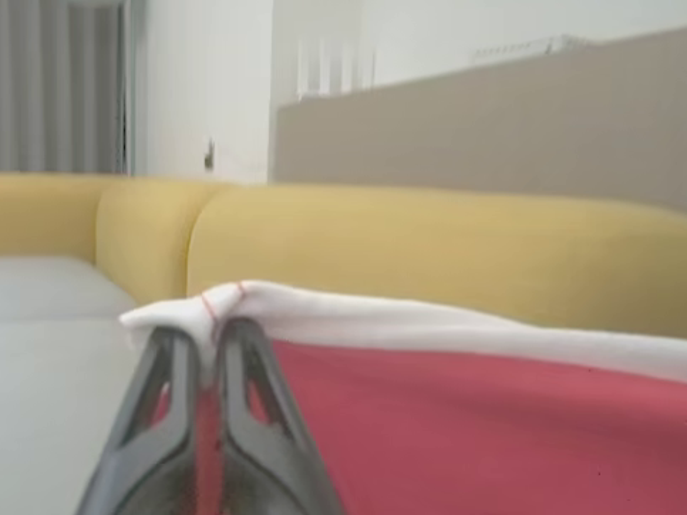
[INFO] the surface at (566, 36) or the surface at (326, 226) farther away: surface at (566, 36)
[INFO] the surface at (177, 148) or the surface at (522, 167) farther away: surface at (177, 148)
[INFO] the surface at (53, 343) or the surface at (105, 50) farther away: surface at (105, 50)
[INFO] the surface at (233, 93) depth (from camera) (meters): 2.23
